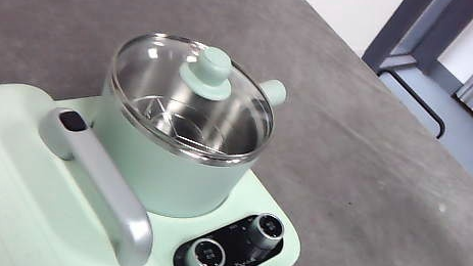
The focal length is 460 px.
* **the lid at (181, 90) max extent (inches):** 6.1
